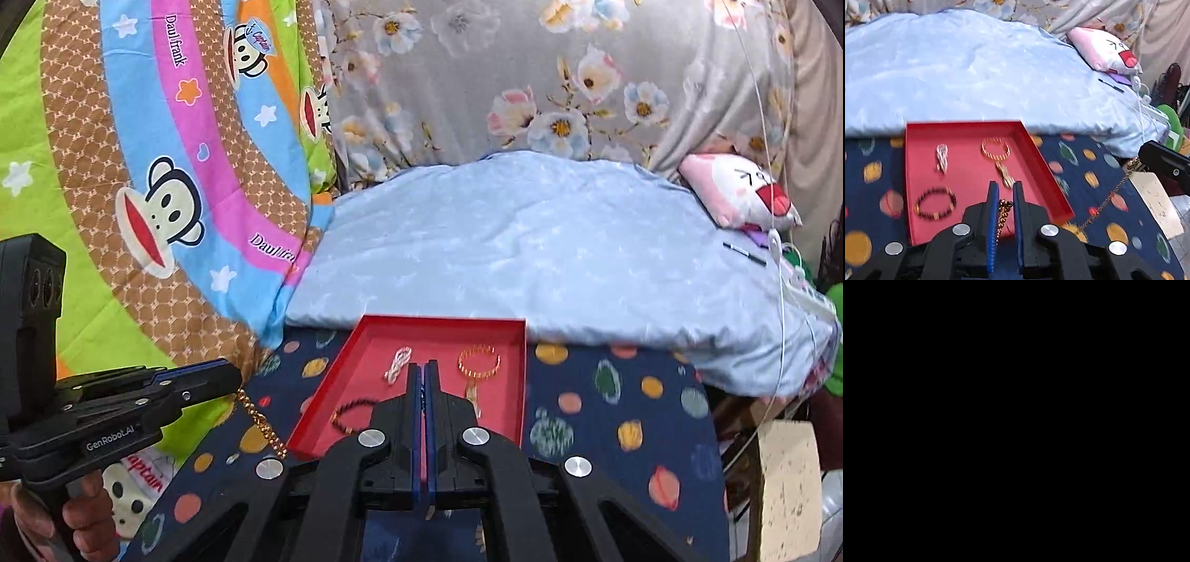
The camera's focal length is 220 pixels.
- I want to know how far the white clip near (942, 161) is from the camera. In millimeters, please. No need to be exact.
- 381 mm
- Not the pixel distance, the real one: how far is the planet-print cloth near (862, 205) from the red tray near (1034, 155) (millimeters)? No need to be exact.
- 325 mm
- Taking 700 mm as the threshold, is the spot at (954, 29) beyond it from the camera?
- yes
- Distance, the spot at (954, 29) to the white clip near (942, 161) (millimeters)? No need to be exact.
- 750 mm
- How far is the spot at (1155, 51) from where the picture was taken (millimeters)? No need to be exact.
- 1154 mm
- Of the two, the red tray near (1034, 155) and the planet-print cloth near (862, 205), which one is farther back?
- the red tray
